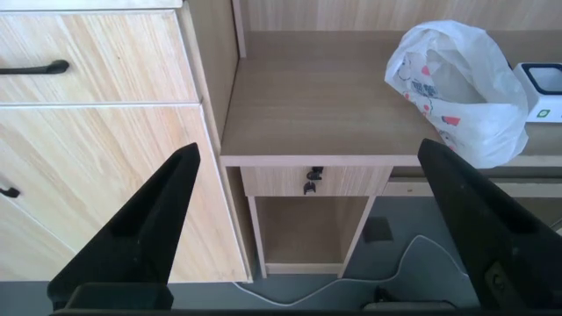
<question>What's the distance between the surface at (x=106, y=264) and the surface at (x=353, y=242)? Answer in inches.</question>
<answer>roughly 32.6 in</answer>
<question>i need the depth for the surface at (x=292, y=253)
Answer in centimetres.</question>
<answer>roughly 100.5 cm</answer>
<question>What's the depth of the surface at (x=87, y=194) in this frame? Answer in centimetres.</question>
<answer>roughly 58.4 cm</answer>
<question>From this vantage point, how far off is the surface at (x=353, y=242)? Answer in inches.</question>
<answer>roughly 32.9 in</answer>
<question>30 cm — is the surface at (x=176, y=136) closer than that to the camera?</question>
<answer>no</answer>
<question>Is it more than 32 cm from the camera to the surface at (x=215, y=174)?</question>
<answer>yes</answer>
